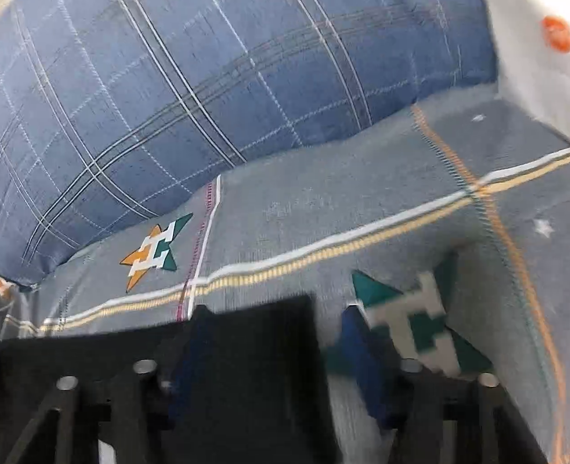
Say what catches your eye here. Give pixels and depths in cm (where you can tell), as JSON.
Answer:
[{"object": "white paper bag", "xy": [554, 46]}, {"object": "big blue plaid pillow", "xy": [202, 78], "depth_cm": 23.7}, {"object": "pants", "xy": [252, 381]}]

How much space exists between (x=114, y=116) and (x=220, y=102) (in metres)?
0.12

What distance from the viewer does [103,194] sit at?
299mm

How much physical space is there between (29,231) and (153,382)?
17.47 inches

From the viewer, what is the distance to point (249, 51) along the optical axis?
22.6 centimetres

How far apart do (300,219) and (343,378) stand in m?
0.12

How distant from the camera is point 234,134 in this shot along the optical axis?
0.914ft

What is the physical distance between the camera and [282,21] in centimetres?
20.9

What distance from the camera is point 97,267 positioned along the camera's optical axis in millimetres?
286

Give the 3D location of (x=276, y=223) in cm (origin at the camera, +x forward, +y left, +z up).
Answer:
(21.4, 0.6, 0.6)

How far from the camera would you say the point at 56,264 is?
0.36 m

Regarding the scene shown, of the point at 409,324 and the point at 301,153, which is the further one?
the point at 301,153

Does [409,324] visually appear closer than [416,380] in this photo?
No

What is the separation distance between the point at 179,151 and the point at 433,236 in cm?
25.9

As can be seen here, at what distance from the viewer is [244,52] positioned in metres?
0.23

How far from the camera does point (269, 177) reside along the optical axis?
25.3cm

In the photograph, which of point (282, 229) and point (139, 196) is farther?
point (139, 196)

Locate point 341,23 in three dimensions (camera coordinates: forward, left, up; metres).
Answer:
(0.212, -0.058, 0.201)
